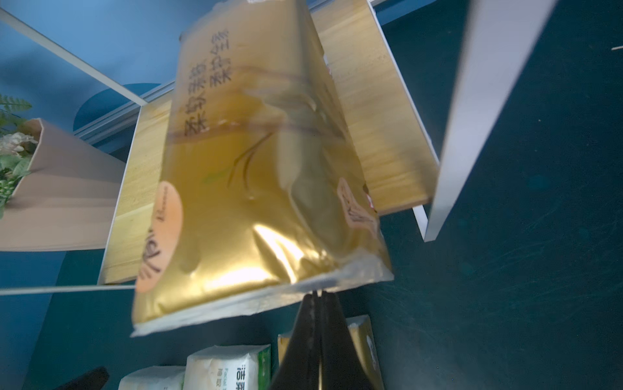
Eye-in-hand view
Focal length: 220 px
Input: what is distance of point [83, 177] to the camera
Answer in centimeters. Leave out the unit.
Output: 34.5
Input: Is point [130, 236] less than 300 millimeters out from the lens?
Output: yes
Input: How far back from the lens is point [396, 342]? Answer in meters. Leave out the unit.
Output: 0.236
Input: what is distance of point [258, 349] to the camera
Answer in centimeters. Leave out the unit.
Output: 26.4
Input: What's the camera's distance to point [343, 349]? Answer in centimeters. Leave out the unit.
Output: 6.3
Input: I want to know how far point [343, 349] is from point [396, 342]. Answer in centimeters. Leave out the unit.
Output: 22.3
